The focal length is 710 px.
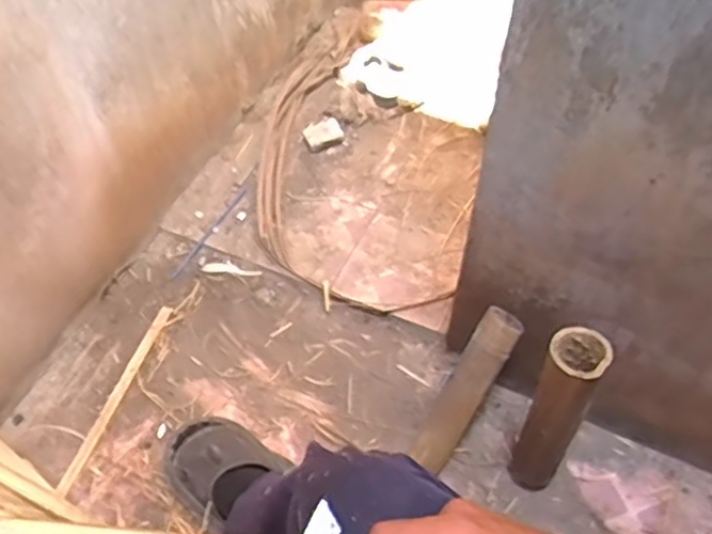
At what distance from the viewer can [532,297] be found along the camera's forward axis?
0.922 meters

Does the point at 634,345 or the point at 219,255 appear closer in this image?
the point at 634,345

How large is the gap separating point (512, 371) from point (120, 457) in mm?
591

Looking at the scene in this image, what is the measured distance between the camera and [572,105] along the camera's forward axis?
2.268 feet

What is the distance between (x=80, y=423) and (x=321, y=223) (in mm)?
520

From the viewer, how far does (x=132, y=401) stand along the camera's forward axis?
3.579 feet

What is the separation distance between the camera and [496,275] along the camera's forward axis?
0.920m

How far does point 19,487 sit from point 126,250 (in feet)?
1.785

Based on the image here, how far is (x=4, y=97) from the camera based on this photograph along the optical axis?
892mm

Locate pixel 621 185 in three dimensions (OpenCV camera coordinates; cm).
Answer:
(27.5, -8.4, 73.4)

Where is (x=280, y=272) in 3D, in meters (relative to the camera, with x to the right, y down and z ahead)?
(-0.131, 0.010, 1.227)

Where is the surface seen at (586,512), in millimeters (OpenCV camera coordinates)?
(320, 340, 984)

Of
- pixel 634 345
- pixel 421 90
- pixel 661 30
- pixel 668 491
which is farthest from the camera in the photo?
pixel 421 90

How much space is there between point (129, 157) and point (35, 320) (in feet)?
0.972

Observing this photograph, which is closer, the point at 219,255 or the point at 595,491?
the point at 595,491

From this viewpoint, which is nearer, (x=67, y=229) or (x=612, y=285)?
(x=612, y=285)

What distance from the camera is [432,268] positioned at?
1.220 metres

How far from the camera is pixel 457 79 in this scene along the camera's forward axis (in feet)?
4.630

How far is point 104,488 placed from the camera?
101.2 cm

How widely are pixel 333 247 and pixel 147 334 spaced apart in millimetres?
347

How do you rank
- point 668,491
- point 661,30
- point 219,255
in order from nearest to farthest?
point 661,30 → point 668,491 → point 219,255

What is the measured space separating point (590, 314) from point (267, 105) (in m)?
0.859

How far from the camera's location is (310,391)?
1106 mm
